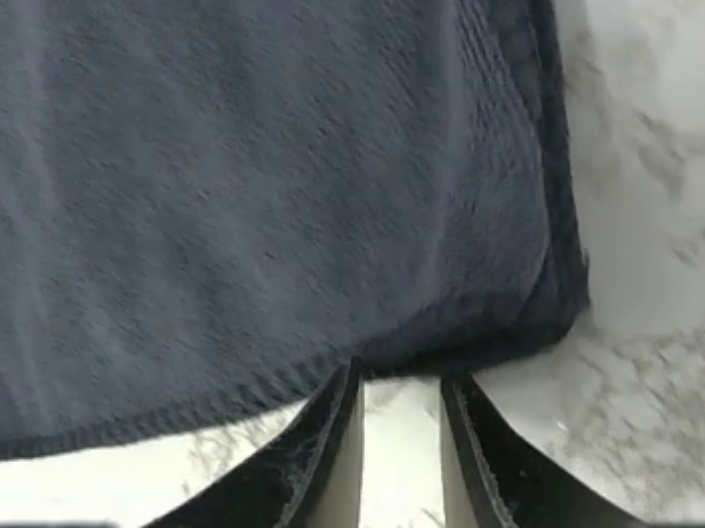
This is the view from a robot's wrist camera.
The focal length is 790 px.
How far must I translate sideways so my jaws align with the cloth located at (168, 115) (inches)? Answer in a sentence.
The left-right offset of the cloth with respect to the end effector is 1.8 inches to the left.
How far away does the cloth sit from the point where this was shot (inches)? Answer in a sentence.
The cloth has a depth from the camera of 6.1 inches.
